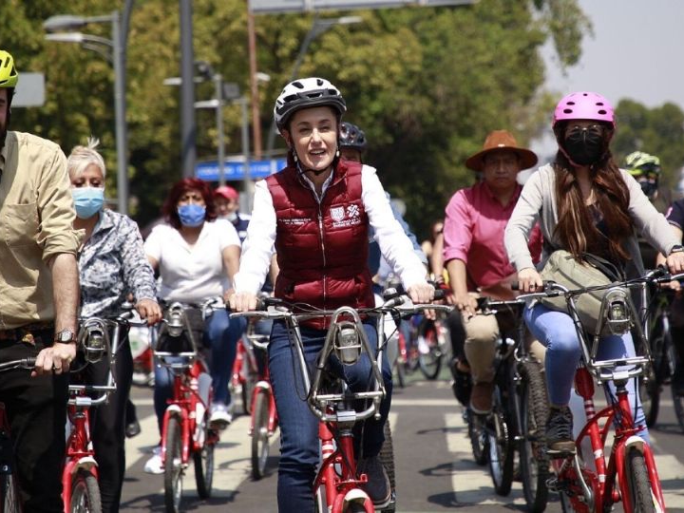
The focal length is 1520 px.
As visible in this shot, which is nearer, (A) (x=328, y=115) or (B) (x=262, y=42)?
(A) (x=328, y=115)

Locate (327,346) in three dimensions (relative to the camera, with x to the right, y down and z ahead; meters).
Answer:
(-0.05, 0.30, 5.06)

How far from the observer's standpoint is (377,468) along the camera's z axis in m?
5.55

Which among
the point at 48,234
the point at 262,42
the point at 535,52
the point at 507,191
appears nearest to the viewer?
the point at 48,234

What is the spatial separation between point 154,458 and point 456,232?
2.10 meters

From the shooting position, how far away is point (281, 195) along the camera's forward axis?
5410 mm

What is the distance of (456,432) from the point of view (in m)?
11.7

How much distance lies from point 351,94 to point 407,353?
2956 centimetres

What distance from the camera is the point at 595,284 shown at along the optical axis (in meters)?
6.22

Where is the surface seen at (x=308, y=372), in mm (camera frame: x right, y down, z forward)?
(-115, 397, 5198)

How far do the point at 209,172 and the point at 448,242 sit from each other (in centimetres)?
2849

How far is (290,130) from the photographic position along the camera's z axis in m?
5.48

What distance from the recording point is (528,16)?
62.4 metres

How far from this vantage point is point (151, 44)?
138 feet

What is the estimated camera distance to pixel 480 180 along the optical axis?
8.85 metres

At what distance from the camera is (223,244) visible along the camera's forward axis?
9585mm

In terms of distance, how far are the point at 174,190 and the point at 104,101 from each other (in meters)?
28.5

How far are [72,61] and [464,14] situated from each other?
78.8 ft

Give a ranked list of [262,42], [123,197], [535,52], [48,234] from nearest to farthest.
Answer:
1. [48,234]
2. [123,197]
3. [262,42]
4. [535,52]

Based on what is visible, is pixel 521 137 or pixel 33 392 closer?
pixel 33 392

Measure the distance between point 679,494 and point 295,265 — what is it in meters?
3.80

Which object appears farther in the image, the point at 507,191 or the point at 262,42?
the point at 262,42

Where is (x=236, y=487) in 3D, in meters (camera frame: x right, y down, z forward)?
(-0.63, 1.37, 9.02)
